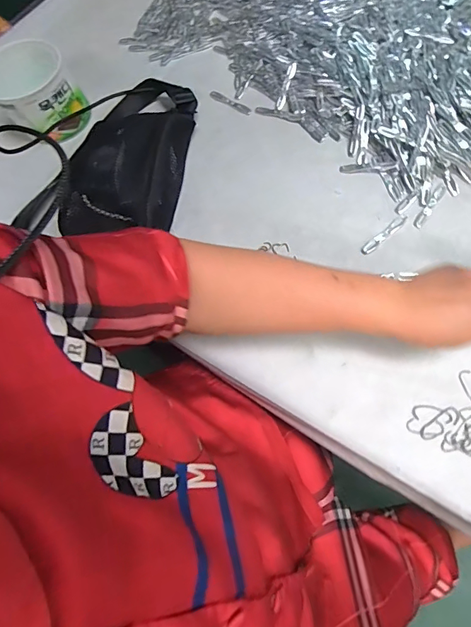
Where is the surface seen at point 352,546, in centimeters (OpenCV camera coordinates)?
(13.8, 25.5, 51.8)

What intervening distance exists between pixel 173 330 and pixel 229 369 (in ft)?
0.33

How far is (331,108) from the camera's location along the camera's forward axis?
1.583 feet

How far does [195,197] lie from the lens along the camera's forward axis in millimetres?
495

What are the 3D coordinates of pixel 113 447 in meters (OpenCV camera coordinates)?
(-0.066, 0.070, 0.260)

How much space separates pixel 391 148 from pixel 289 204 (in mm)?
145

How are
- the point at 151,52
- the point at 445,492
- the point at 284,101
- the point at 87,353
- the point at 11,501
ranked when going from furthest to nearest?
the point at 151,52
the point at 284,101
the point at 445,492
the point at 87,353
the point at 11,501

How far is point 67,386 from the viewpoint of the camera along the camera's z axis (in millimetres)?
237

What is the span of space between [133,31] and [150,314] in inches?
20.53

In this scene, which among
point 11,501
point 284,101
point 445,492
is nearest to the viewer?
point 11,501

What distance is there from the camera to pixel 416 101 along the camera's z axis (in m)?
0.44

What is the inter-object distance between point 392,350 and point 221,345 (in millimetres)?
174

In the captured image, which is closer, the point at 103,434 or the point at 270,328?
the point at 103,434

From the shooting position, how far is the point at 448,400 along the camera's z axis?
39.4 centimetres

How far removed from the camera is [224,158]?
1.646 feet

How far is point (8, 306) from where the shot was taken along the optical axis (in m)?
0.22

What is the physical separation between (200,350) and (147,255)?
155 mm

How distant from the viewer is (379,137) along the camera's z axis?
1.499 ft

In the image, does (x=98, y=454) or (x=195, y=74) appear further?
(x=195, y=74)

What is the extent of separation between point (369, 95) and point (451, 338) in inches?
12.85

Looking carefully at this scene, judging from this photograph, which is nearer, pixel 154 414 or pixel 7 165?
pixel 154 414

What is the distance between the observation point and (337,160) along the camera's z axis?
0.47 meters

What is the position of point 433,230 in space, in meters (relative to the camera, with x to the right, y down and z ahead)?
(0.230, -0.097, 0.435)
